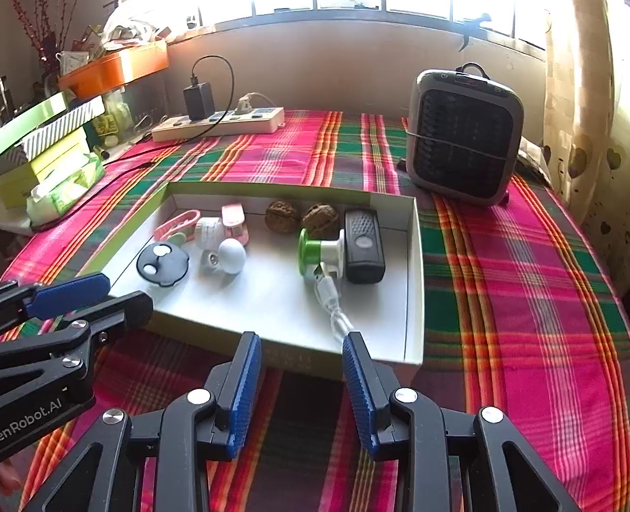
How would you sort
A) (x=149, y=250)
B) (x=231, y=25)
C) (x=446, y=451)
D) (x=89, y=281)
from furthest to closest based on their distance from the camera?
(x=231, y=25) > (x=149, y=250) > (x=89, y=281) > (x=446, y=451)

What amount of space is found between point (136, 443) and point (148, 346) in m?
0.132

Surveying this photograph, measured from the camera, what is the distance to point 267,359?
0.495ft

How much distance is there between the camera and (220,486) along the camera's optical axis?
0.110 metres

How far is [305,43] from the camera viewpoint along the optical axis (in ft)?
1.600

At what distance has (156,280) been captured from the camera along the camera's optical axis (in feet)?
0.619

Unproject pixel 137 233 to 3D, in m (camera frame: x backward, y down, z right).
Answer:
(-0.231, -0.022, -0.161)

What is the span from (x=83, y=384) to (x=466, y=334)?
0.207 m

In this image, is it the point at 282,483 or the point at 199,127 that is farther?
the point at 199,127

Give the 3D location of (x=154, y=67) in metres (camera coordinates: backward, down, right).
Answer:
(-0.480, -0.427, -0.348)

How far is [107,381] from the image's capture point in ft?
0.485

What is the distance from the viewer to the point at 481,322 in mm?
178

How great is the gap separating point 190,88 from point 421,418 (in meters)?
0.548

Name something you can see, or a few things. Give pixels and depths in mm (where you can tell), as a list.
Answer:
- black round lid (162, 264): 201 mm
- power strip (220, 121): 440 mm
- grey fan heater (463, 135): 234 mm
- white knob (232, 255): 205 mm
- white USB cable (333, 302)
- shallow white box (415, 270)

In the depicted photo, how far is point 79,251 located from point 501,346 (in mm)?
405

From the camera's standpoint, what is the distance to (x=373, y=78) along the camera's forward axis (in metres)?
0.510

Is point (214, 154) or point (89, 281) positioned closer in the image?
point (89, 281)

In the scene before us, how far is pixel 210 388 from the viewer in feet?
0.260
